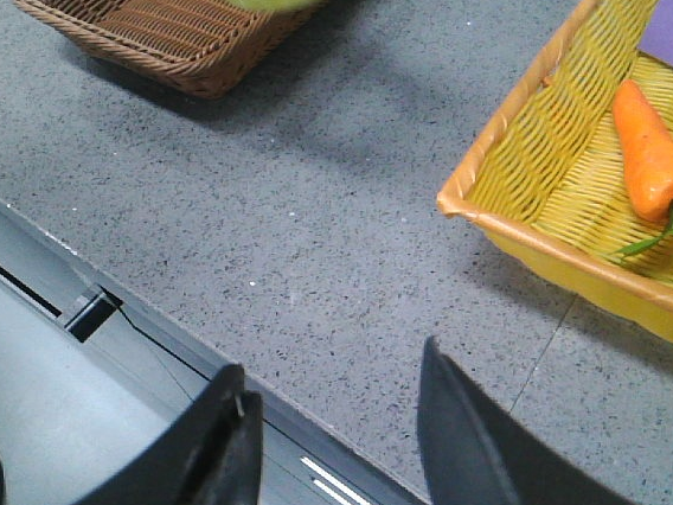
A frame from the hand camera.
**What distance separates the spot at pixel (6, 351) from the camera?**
140.5 centimeters

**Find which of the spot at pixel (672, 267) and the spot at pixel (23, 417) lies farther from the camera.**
The spot at pixel (23, 417)

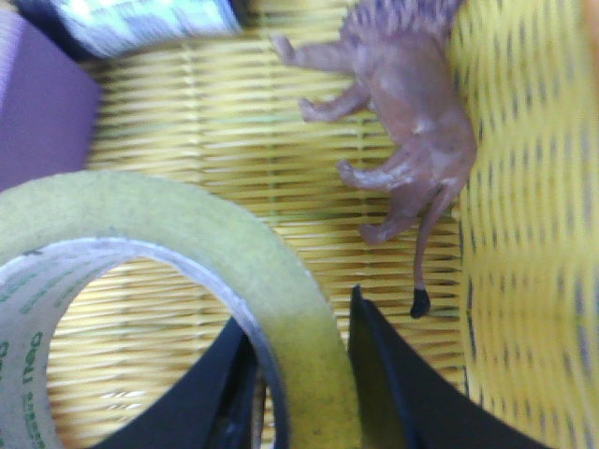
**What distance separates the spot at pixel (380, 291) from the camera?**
19.3 centimeters

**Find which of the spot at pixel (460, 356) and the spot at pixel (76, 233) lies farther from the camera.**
The spot at pixel (460, 356)

